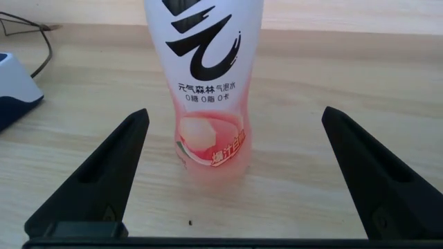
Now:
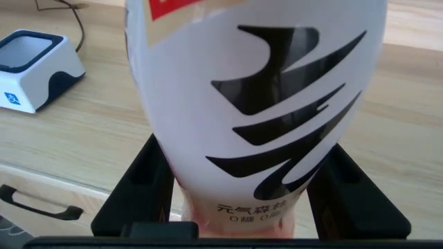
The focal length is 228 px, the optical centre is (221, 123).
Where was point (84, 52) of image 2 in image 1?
[49, 74]
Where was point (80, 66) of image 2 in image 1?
[37, 89]
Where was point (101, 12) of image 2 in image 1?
[75, 31]
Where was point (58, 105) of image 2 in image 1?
[5, 140]
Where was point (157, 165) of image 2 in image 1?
on the gripper
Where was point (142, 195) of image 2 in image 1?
on the gripper
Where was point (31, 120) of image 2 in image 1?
out of view
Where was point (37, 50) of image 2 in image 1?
out of view
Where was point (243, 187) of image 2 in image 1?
moved
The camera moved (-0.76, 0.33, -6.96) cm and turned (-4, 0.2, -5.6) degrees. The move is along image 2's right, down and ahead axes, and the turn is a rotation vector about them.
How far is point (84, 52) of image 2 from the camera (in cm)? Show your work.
Same point in image 1: (49, 74)
Lens distortion: small
Without the rotation = (49, 74) rotated by (4, -0.2, 5.6) degrees = (51, 40)
Shift in x = 51 - 84 = -33 px
Pixels from centre = 51 - 221 = -170 px
Depth = (focal length · move right - pixels from centre · move ahead) / shift = (228 · (-0.76) - (-170) · (-6.96)) / (-33) = (-173.28 - 1183.2) / (-33) = -1356.48 / (-33) = 41.1 cm
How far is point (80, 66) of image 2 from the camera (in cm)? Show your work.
Same point in image 1: (37, 89)
Lens distortion: small
Without the rotation = (37, 89) rotated by (4, -0.2, 5.6) degrees = (38, 54)
Shift in x = 38 - 80 = -42 px
Pixels from centre = 38 - 221 = -183 px
Depth = (focal length · move right - pixels from centre · move ahead) / shift = (228 · (-0.76) - (-183) · (-6.96)) / (-42) = (-173.28 - 1273.68) / (-42) = -1446.96 / (-42) = 34.5 cm
